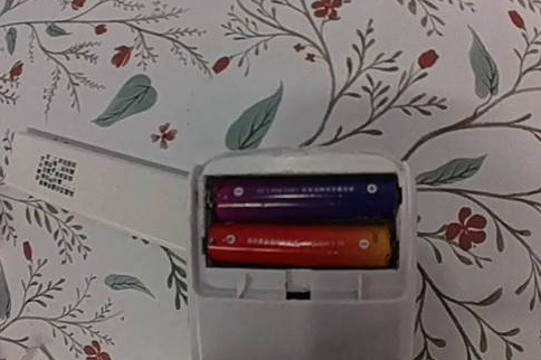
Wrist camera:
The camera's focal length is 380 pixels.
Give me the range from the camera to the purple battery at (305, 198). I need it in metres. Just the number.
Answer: 0.085
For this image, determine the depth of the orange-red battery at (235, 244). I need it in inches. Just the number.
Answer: 3.3
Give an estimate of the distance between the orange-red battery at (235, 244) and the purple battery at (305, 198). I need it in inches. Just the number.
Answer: 0.7
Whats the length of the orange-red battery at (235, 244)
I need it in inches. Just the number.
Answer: 1.6
